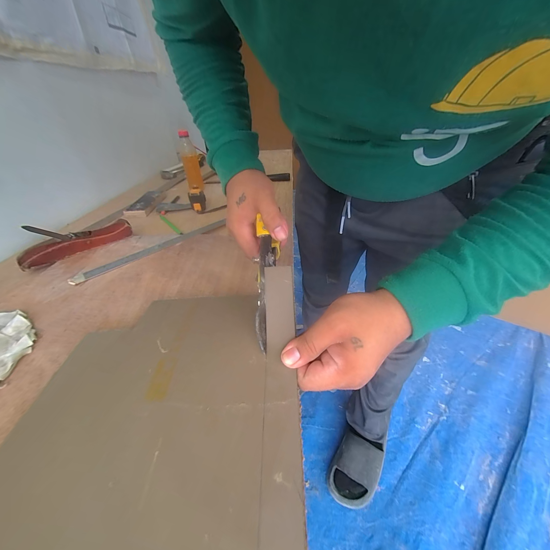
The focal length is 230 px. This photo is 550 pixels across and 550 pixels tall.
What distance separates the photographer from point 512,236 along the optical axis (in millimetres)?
199

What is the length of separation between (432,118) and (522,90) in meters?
0.047

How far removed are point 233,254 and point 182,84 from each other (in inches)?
10.31

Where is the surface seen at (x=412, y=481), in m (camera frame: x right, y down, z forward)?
(0.383, 0.577, 0.648)

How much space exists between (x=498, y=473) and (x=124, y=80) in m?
1.697

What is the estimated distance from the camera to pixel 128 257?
451 mm

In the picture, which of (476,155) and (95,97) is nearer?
(476,155)

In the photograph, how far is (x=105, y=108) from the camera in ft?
2.394

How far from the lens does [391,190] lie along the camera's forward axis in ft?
1.051

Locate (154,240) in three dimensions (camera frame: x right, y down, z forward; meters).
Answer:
(-0.264, -0.075, 0.507)

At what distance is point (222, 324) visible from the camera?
26.0 cm

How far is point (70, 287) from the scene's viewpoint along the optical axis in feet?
1.261

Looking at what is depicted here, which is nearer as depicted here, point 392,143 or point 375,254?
point 392,143

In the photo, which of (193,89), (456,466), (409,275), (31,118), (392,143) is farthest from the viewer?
(456,466)

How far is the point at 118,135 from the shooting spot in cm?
80.0

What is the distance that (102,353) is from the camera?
0.805ft

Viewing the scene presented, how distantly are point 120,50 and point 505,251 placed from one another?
1.186 m

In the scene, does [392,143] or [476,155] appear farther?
[476,155]

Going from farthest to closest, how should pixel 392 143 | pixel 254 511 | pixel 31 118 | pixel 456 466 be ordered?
1. pixel 456 466
2. pixel 31 118
3. pixel 392 143
4. pixel 254 511

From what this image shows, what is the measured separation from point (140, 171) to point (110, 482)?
1024 millimetres

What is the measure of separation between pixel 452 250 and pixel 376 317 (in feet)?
0.329

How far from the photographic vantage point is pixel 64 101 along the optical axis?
0.597m

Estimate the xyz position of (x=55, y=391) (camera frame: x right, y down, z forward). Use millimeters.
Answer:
(-209, 111, 221)
